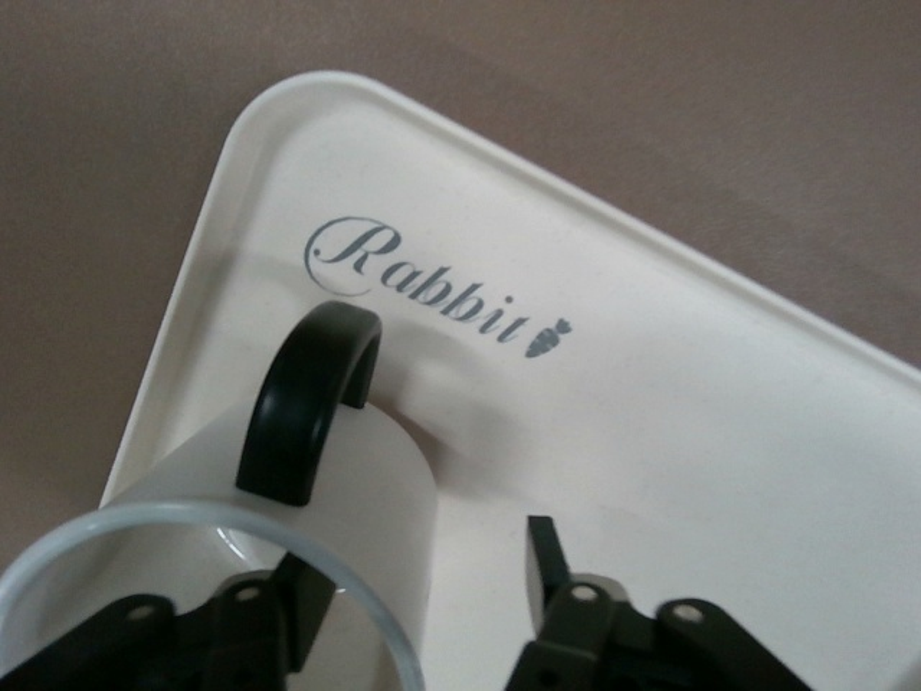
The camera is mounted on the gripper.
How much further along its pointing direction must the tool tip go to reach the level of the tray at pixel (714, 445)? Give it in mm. 26
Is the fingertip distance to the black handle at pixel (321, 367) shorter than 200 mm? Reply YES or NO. YES
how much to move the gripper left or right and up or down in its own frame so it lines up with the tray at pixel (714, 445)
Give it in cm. 9 right, 3 up
